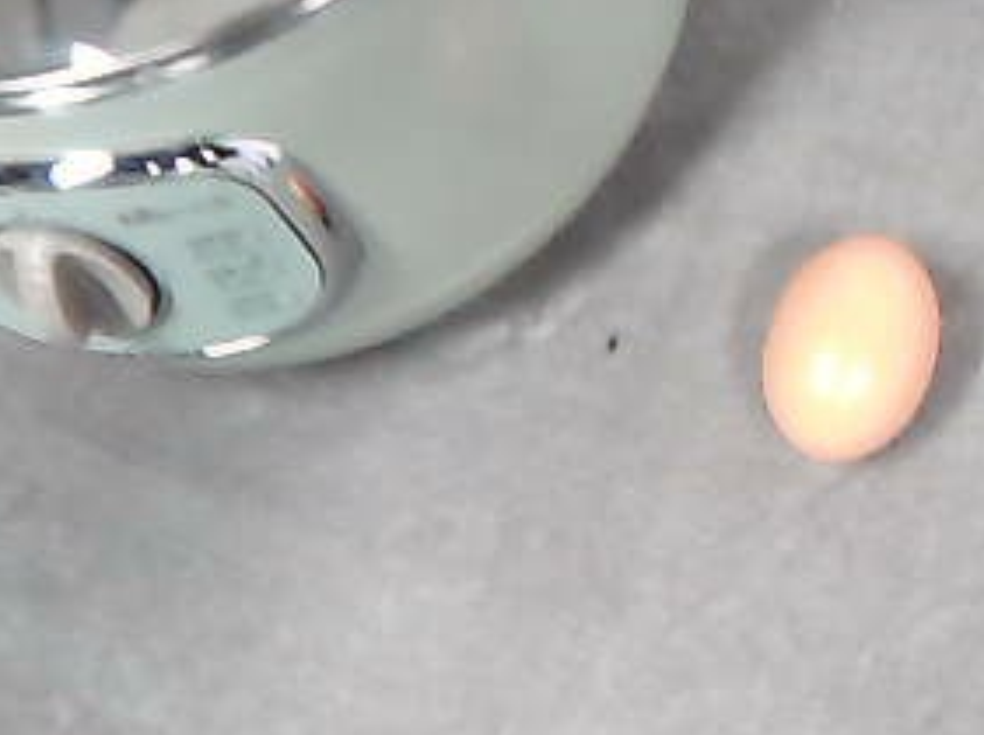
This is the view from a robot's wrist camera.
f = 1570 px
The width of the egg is 4.4 centimeters.
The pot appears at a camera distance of 32.7 centimeters.
